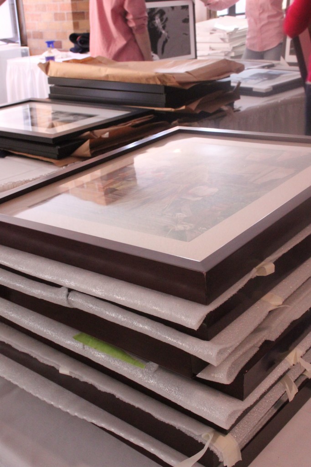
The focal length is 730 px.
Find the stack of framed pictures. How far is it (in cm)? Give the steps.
Location: (131, 92)
Edges: (49, 90), (229, 90)
Apparent size = 229 - 49 = 180 px
Real size ≈ 72.3 cm
Depth = focal length · real size / apparent size = 730 · 72.3 / 180 = 293.2 cm
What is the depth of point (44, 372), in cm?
193.8
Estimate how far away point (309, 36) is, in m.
3.777
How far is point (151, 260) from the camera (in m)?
1.665
